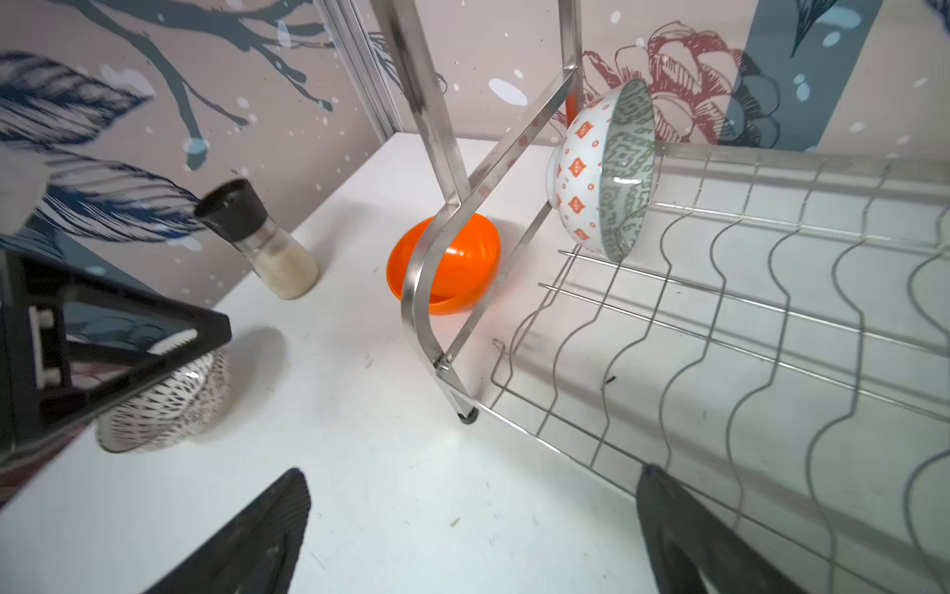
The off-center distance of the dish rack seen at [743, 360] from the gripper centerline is 0.201 m right.
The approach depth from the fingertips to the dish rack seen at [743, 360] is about 0.134 m.
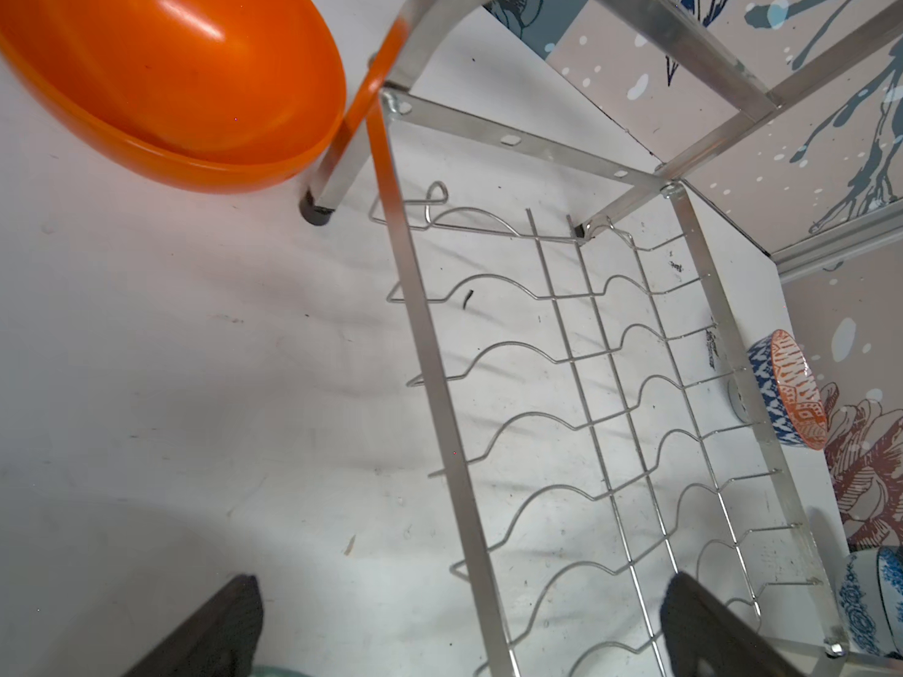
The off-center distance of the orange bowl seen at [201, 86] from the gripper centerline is 0.111 m left.
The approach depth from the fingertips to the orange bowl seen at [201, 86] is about 0.152 m.
